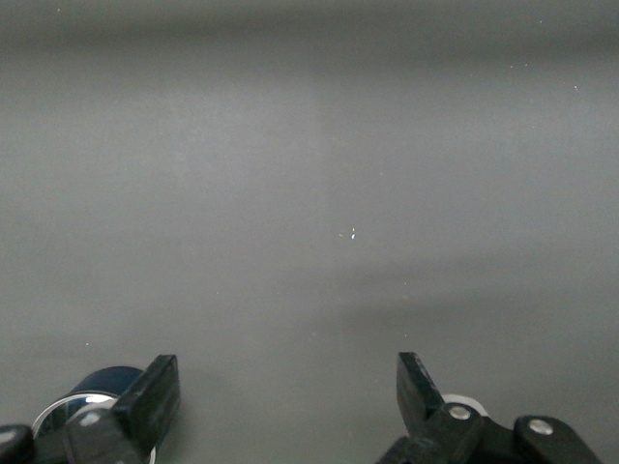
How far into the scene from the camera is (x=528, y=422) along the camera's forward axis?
0.325 feet

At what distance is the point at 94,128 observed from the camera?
1.773 feet

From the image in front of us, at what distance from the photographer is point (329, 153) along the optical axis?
560 millimetres

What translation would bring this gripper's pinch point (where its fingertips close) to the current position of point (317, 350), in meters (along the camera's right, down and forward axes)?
(0.018, 0.121, 0.435)

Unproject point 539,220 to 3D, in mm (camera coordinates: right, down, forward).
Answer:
(358, -24, 589)

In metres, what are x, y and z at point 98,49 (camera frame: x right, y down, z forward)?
(-0.304, -0.264, 0.527)

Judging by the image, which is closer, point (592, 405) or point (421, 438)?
point (421, 438)

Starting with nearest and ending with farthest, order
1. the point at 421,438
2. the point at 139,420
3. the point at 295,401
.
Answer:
the point at 421,438, the point at 139,420, the point at 295,401

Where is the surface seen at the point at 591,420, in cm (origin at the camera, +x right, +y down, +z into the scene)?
(47.7, 31.7, 63.7)

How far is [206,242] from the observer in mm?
570

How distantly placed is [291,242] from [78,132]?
34.8 centimetres

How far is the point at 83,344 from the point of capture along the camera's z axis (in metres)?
0.581

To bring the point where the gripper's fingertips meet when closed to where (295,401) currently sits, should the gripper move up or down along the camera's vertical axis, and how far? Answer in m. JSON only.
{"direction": "down", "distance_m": 0.208}

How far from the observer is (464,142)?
22.31 inches

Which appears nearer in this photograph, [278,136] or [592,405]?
[278,136]

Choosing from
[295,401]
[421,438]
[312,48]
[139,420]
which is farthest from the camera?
[295,401]

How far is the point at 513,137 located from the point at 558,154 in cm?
7.8

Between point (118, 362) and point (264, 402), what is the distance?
0.786 ft

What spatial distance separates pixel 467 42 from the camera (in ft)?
1.792

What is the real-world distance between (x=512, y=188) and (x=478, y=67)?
7.46 inches

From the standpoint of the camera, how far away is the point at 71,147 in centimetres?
54.2

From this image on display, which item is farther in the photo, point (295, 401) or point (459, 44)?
point (295, 401)

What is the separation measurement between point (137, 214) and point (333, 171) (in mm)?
300

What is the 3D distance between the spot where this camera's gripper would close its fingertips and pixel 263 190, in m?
0.425

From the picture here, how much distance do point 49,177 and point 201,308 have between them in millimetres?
295

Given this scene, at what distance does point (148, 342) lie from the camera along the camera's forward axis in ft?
1.920

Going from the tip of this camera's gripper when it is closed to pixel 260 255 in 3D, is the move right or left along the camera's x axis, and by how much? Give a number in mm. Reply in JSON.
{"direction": "left", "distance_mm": 69}
